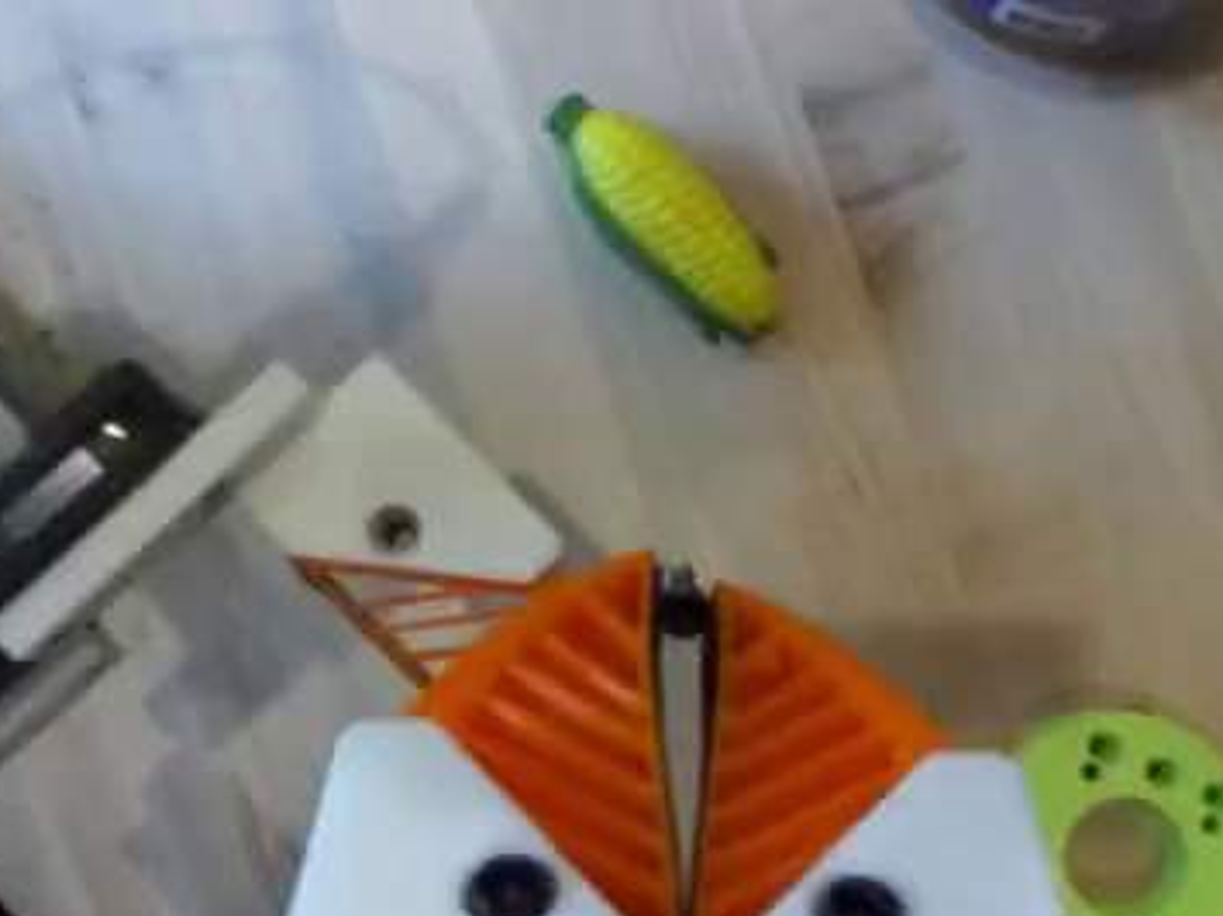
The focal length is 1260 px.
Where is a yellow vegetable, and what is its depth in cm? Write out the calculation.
Pixel: (666, 211)
Opposite edges: (555, 105), (774, 325)
Size in pixels = sqrt((774 - 555)**2 + (325 - 105)**2) = 310 px
Physical size ~ 9.9 cm
Distance from the camera = focal length * physical size / size in pixels = 1260 * 9.9 / 310 = 40.2 cm
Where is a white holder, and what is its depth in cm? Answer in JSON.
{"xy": [397, 483], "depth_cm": 25.3}
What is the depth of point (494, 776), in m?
0.168
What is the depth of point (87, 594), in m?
0.232
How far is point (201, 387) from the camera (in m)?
0.427
